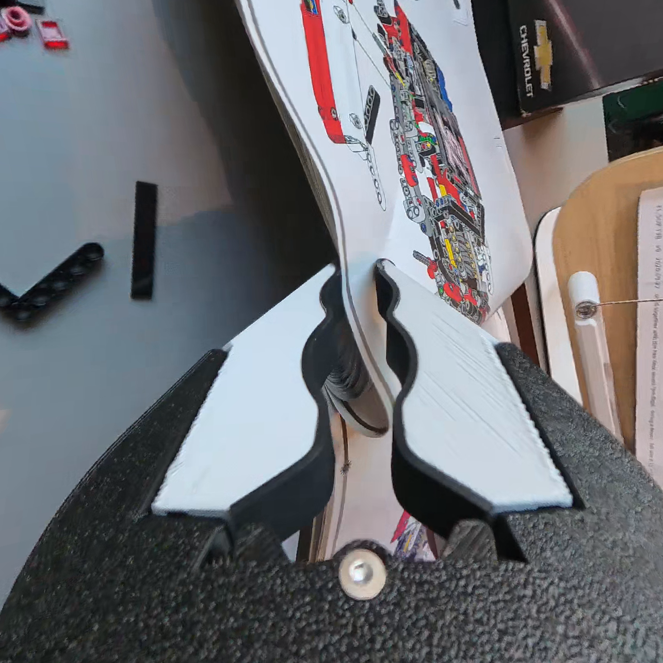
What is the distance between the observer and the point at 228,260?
203mm

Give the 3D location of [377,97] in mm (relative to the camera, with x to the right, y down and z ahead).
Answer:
(20, -96, 163)

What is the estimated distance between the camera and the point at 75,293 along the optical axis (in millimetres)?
175

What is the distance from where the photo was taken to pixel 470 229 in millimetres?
212

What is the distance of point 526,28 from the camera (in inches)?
10.40

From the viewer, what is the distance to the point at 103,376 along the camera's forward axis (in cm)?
18.5

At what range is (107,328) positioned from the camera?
18.2cm

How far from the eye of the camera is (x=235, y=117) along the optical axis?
0.193 meters

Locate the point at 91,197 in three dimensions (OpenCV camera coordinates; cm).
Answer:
(-9.4, -5.5, 17.1)

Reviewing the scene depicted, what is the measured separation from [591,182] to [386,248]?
15.2cm

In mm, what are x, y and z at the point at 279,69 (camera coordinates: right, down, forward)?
(-15, -80, 122)

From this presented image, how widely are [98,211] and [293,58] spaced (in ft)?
0.329

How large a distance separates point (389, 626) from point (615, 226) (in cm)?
25.2

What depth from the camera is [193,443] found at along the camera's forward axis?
76mm

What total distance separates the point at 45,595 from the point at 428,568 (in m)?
0.049

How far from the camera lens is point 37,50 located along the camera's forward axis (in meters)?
0.155
